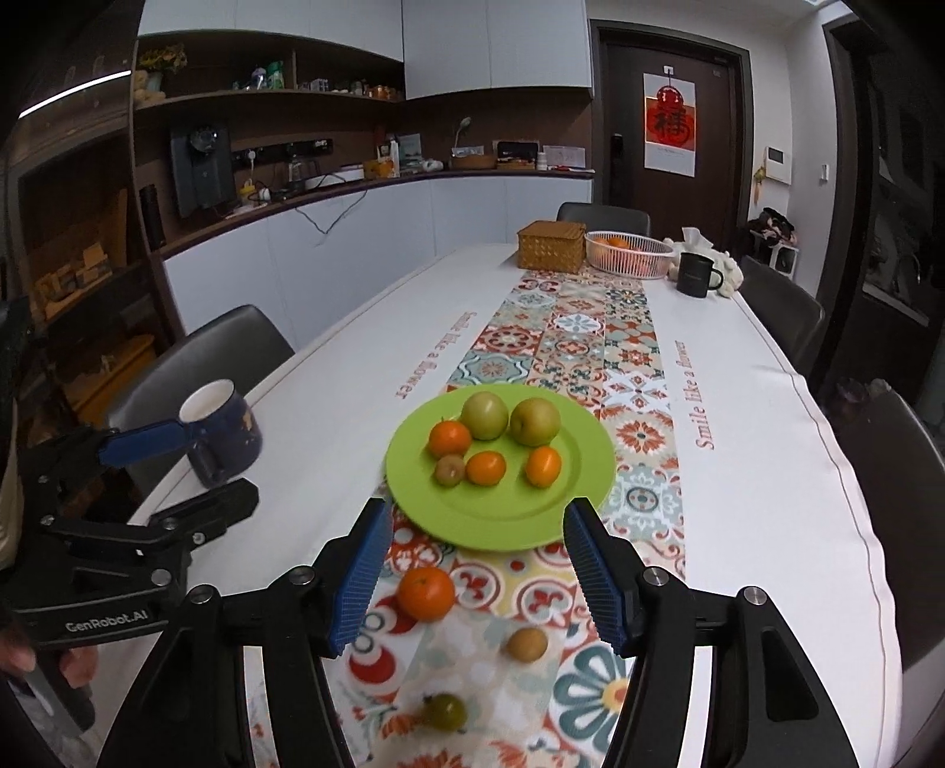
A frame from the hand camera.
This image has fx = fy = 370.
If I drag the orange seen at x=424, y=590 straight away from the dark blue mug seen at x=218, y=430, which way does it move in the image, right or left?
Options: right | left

right

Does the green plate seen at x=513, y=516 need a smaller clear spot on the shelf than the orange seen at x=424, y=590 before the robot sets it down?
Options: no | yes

no

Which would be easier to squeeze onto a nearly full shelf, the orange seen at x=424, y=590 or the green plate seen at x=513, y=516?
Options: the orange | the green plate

the orange

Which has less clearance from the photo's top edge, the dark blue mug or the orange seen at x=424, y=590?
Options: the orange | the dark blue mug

the dark blue mug

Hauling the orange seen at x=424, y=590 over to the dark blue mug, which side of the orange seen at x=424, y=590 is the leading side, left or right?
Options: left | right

left

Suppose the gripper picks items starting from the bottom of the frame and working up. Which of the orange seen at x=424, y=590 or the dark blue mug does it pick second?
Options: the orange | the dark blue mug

the dark blue mug

